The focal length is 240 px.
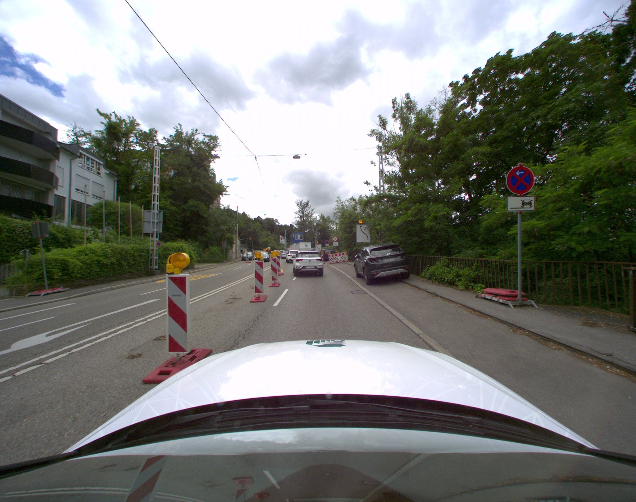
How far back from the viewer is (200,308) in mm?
6379

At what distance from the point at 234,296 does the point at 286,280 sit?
447cm

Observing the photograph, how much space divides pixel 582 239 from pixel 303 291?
305 inches

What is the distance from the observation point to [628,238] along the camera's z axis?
174 inches

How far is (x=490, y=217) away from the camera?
24.5 feet

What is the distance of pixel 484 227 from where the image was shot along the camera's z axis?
31.8 ft

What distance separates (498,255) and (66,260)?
1745 cm

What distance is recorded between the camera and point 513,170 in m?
5.01

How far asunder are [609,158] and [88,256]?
62.0 feet

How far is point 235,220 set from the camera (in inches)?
1504

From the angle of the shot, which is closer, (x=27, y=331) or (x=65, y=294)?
(x=27, y=331)

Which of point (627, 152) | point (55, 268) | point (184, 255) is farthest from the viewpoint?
point (184, 255)

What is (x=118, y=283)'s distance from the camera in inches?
495

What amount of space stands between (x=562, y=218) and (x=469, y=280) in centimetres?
257

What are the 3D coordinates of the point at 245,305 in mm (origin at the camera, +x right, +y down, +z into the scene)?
(-2246, 1620, 6944)

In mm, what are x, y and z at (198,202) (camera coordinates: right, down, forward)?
(-17669, -6668, 33961)

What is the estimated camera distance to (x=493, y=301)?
5.57 m

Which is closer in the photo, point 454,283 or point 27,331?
point 27,331

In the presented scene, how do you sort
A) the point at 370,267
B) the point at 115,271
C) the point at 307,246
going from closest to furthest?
the point at 370,267 < the point at 115,271 < the point at 307,246

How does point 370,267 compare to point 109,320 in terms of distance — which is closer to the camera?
point 109,320

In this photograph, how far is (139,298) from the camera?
8.26m

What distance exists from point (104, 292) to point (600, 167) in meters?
17.0

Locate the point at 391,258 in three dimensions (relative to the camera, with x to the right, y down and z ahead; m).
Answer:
(2.79, 0.35, 9.63)
